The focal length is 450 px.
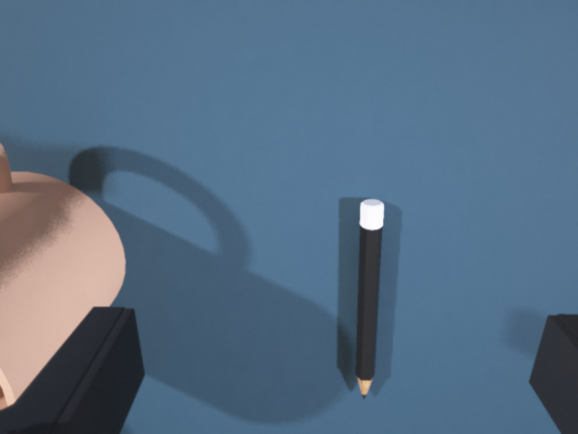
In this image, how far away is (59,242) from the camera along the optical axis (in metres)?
0.18

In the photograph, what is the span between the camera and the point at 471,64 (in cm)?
18.7

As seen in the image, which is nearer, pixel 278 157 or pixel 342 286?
pixel 278 157

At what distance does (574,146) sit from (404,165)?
74mm

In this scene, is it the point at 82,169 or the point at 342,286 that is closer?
the point at 82,169

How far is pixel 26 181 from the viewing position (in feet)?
0.67

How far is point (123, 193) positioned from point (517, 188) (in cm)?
18.4

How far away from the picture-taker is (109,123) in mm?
202

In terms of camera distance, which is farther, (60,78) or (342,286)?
(342,286)

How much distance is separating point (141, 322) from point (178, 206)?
0.07 metres

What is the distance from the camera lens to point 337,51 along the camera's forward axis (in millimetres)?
187

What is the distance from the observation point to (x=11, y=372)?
142 mm

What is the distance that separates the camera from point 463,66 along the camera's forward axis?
0.19 metres

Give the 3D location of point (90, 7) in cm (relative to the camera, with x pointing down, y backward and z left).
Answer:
(-8.5, -18.4, 8.1)

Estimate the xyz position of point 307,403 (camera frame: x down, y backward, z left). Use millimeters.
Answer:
(109, -265, -11)

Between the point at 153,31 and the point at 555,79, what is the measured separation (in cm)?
16.8

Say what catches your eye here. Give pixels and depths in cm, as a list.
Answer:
- pencil [368,290]: 22.1 cm

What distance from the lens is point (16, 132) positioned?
0.21 meters
